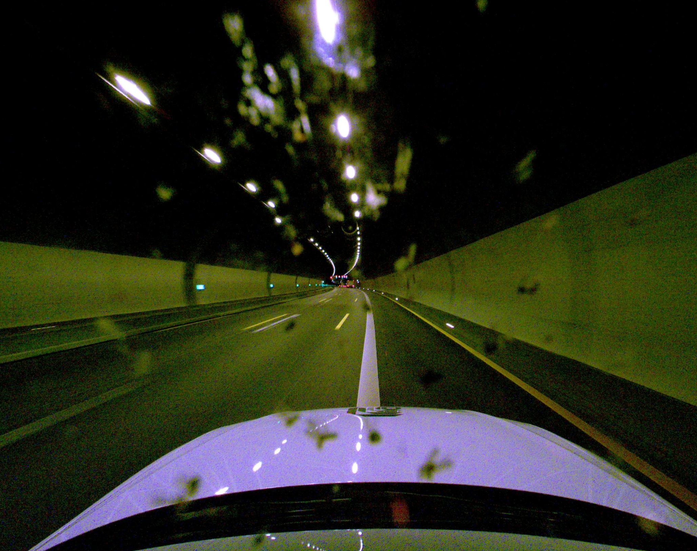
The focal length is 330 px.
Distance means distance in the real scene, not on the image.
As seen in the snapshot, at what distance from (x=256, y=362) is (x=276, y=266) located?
131 feet

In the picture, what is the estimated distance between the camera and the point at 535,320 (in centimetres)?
770

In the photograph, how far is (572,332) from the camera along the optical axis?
624 cm

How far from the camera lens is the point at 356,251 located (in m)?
62.2

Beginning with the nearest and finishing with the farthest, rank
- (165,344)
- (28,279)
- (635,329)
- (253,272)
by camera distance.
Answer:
(635,329) < (165,344) < (28,279) < (253,272)

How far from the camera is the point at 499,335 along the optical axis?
859 cm

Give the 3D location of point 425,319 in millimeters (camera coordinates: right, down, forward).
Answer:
(3171, 1772, 13111)

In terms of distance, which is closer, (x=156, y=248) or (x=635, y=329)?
(x=635, y=329)

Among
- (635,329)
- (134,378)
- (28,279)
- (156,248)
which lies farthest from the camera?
(156,248)

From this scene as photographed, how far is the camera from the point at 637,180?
446 centimetres

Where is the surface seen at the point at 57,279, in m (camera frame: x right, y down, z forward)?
(-11.79, 0.16, 14.31)

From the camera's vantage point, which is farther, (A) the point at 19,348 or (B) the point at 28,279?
(B) the point at 28,279

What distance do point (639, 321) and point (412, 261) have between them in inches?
897

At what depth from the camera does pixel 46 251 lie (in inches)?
539

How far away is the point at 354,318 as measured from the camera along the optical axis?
1454cm

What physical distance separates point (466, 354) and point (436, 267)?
13.3 m

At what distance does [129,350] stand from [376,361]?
624cm

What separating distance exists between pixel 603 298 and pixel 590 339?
2.57 ft

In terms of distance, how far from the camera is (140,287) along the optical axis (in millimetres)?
19155

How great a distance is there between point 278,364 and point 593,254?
6179mm

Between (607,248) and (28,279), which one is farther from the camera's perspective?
(28,279)

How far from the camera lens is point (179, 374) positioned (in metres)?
5.95

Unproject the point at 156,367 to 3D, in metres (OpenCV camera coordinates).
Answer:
(-3.67, 1.75, 6.59)
